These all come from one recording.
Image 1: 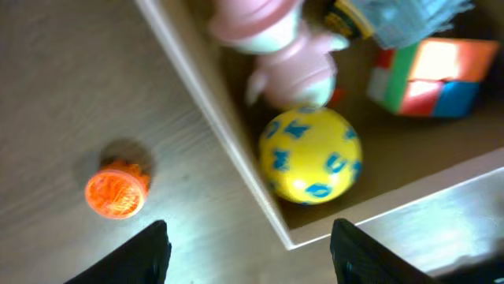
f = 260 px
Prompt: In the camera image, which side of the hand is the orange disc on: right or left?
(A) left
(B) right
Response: (A)

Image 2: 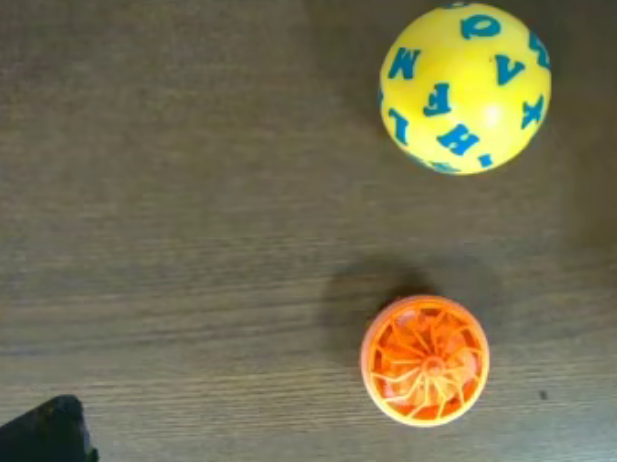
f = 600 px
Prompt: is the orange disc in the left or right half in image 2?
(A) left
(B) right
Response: (B)

